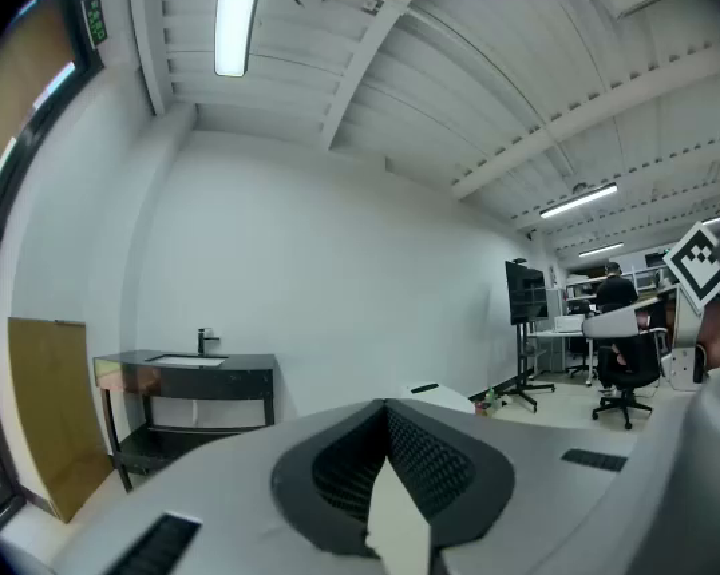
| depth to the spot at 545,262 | 338 cm |
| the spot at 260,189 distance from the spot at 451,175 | 227 cm |
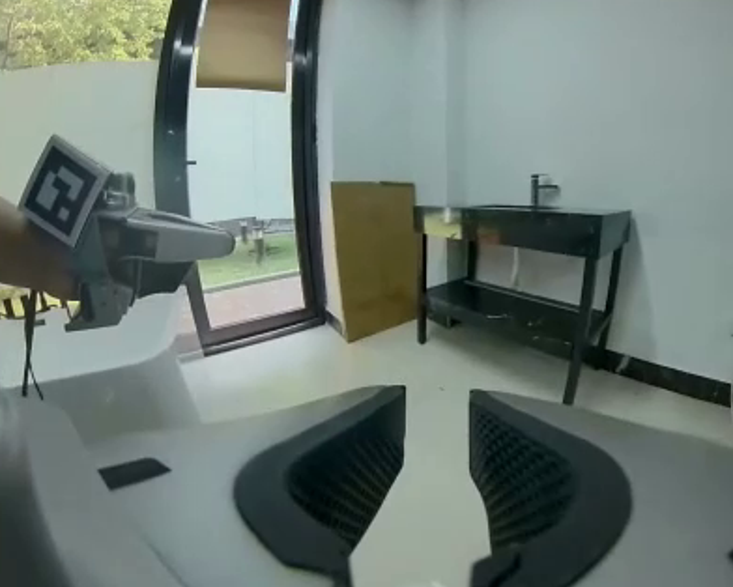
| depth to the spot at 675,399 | 82 cm |
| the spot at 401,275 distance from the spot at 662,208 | 164 cm |
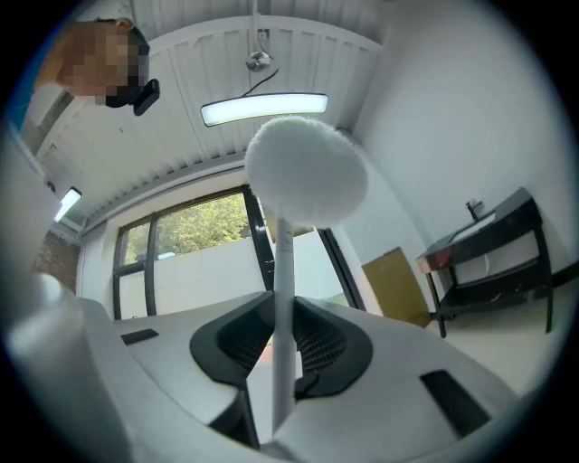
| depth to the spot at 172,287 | 143 cm |
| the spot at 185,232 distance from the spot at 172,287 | 80 cm |
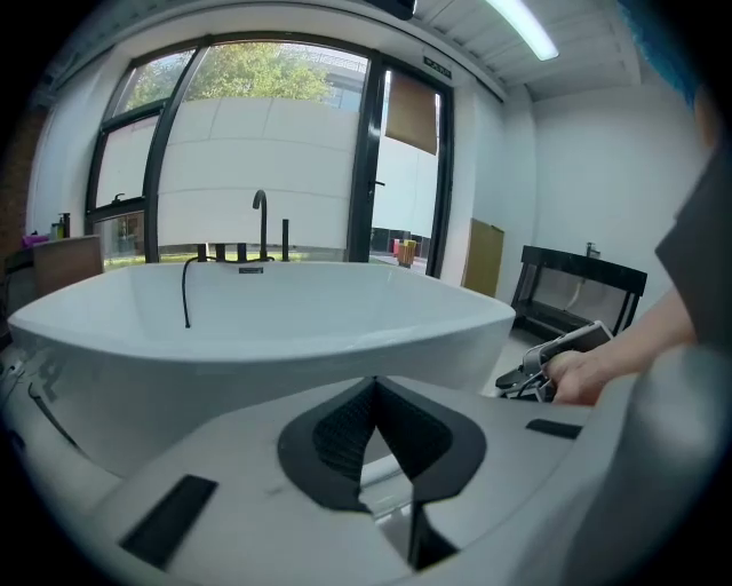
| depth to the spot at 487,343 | 31 cm |
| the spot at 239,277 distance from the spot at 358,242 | 95 cm |
